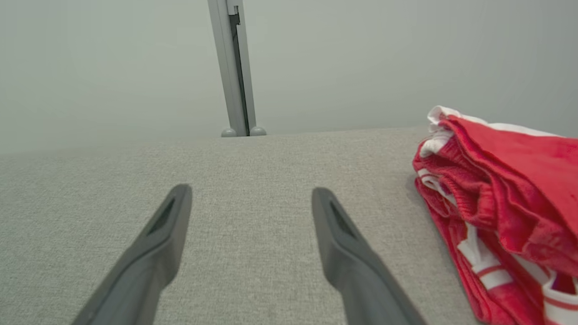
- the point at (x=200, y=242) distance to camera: 25cm.
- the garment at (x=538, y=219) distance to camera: 17cm.
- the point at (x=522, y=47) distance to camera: 63cm.
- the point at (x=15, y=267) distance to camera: 23cm.
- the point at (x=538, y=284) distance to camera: 19cm.
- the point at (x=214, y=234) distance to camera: 26cm.
